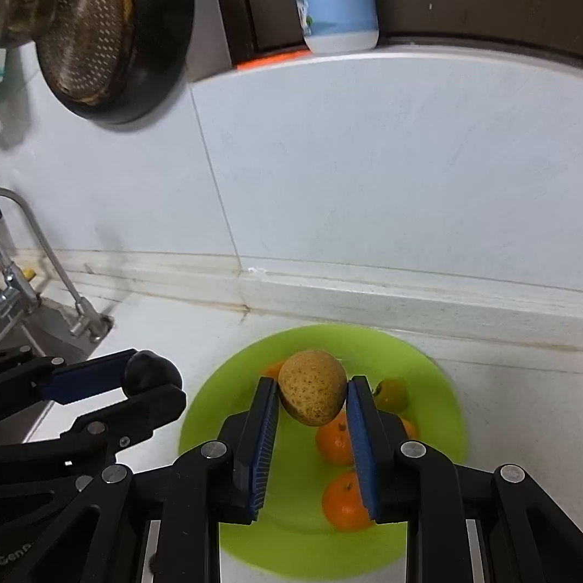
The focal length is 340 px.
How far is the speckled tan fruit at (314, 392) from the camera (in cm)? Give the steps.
True size ≈ 2.7 cm
Endpoints: (307, 351), (320, 425)
Size in the image = sqrt((320 - 307)^2 + (425 - 351)^2) = 75 px
Depth = focal length * true size / size in the image = 340 * 2.7 / 75 = 12.2 cm
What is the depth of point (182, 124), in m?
0.259
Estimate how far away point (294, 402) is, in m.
0.112
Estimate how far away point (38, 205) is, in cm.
42.5
